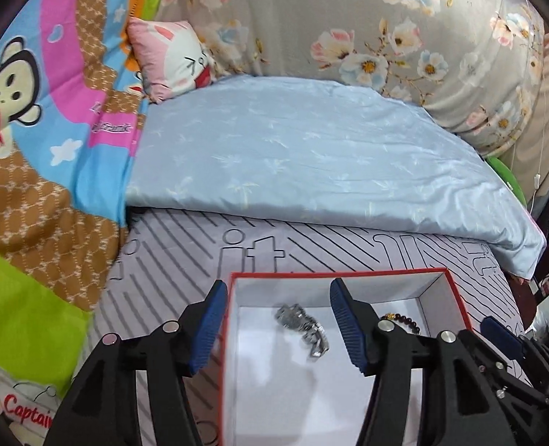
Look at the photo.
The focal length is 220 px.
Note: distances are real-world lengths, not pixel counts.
Operator: Please give distance of the spot at pixel (342,159) from the spot at pixel (182,51).
Robot: roughly 26.5 inches
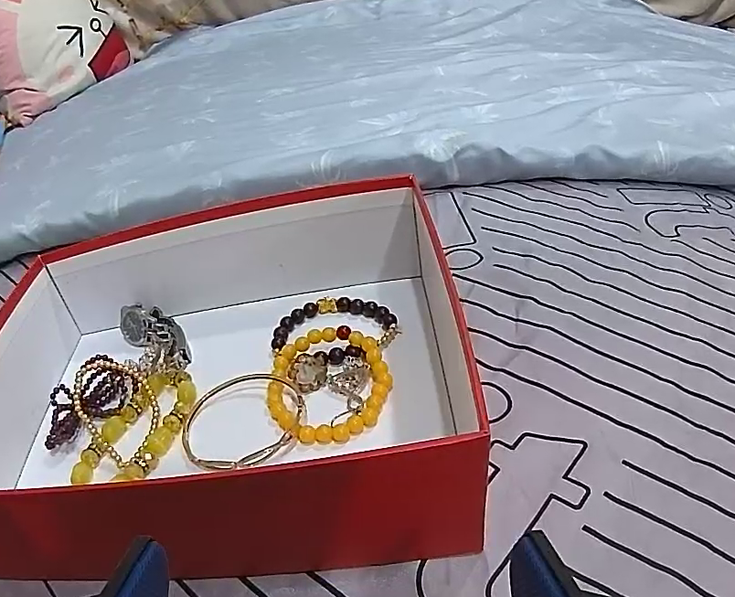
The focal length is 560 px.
Operator: Please give distance of the spot at pixel (262,431) from the spot at pixel (721,80).
Robot: roughly 27.4 inches
